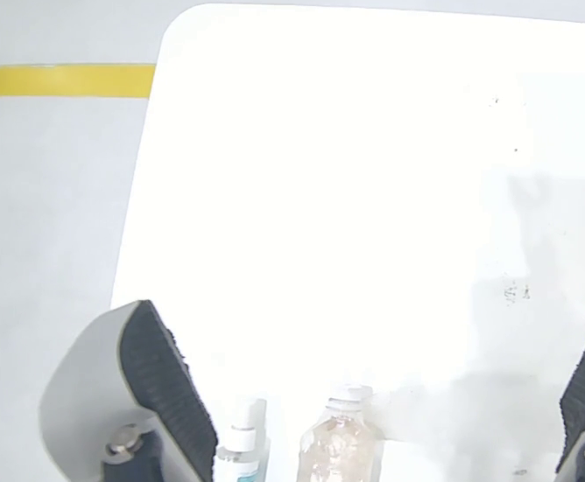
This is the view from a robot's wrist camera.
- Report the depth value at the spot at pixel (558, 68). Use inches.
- 15.9 in
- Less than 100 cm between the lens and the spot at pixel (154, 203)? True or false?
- true
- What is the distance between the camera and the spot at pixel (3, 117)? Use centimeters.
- 143.7 cm
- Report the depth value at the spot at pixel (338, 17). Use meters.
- 0.486 m
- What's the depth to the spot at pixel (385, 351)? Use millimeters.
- 382 mm
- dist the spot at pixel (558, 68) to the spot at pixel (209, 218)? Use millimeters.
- 386 mm
